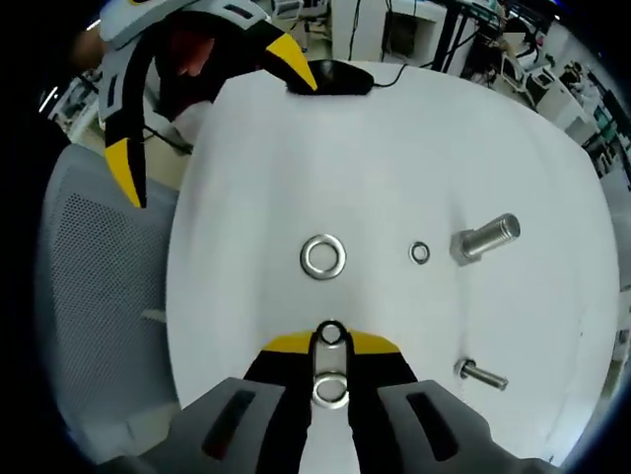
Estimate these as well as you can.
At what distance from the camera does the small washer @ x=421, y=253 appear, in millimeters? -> Around 160 mm.
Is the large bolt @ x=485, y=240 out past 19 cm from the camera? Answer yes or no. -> No
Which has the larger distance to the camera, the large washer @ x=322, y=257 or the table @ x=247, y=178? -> The table sits farther back.
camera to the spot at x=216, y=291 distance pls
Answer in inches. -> 6.4 in, roughly.
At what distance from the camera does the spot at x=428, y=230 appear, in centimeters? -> Somewhere near 16.5 cm.
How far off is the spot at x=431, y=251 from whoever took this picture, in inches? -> It's 6.3 in away.
